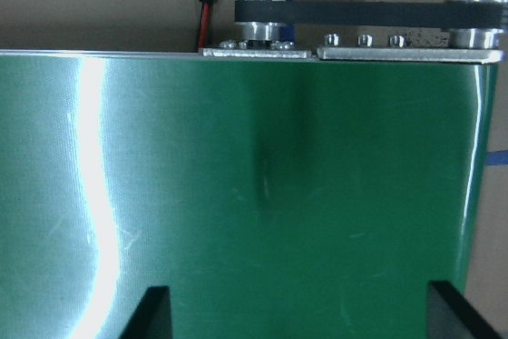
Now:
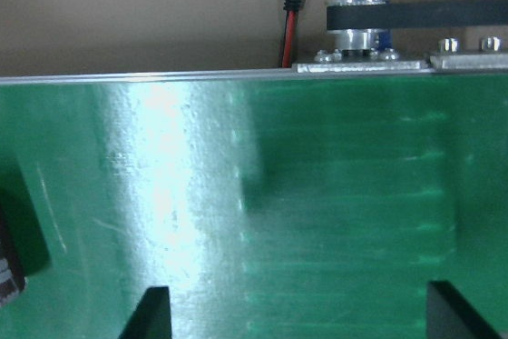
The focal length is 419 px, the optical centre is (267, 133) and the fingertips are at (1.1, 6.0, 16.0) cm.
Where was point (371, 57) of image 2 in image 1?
[271, 47]
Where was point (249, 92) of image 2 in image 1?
[159, 71]
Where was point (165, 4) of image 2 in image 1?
out of view
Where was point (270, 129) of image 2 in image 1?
[178, 106]
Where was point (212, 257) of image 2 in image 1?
[131, 240]
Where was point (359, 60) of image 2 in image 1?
[259, 49]
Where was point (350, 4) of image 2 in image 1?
out of view
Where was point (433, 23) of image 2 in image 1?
[323, 20]
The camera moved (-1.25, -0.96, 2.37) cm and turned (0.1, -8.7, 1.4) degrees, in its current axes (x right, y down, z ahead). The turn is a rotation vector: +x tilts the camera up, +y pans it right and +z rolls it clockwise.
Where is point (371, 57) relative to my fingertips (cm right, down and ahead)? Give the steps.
Match in image 1: (271, 47)
Lens distortion: small
Corrected for the turn = (271, 47) rotated by (-0.1, 8.7, -1.4) degrees = (333, 46)
Disparity in x = 333 - 371 = -38 px
Pixels from centre = 333 - 267 = 66 px
Depth = (focal length × move right - pixels from centre × move ahead) / disparity = (419 × (-1.25) - 66 × 2.37) / (-38) = (-523.75 - 156.42) / (-38) = -680.17 / (-38) = 17.9 cm
Right of the camera = (x - centre x) × depth / focal length = (371 - 267) × 17.9 / 419 = 4.4 cm
Down from the camera = (y - centre y) × depth / focal length = (57 - 133) × 17.9 / 419 = -3.2 cm
From the fingertips = (right, down, depth) - fingertips = (4.4, -3.2, 17.9) - (1.1, 6.0, 16.0) = (3.3, -9.2, 1.9) cm
Between the fingers? no
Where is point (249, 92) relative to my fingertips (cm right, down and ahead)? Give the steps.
Match in image 1: (159, 71)
Lens distortion: small
Corrected for the turn = (159, 71) rotated by (-0.1, 8.7, -1.4) degrees = (223, 75)
Disparity in x = 223 - 249 = -26 px
Pixels from centre = 223 - 267 = -44 px
Depth = (focal length × move right - pixels from centre × move ahead) / disparity = (419 × (-1.25) - (-44) × 2.37) / (-26) = (-523.75 - (-104.28)) / (-26) = -419.47 / (-26) = 16.1 cm
Right of the camera = (x - centre x) × depth / focal length = (249 - 267) × 16.1 / 419 = -0.7 cm
Down from the camera = (y - centre y) × depth / focal length = (92 - 133) × 16.1 / 419 = -1.6 cm
From the fingertips = (right, down, depth) - fingertips = (-0.7, -1.6, 16.1) - (1.1, 6.0, 16.0) = (-1.8, -7.6, 0.1) cm
Between the fingers? no
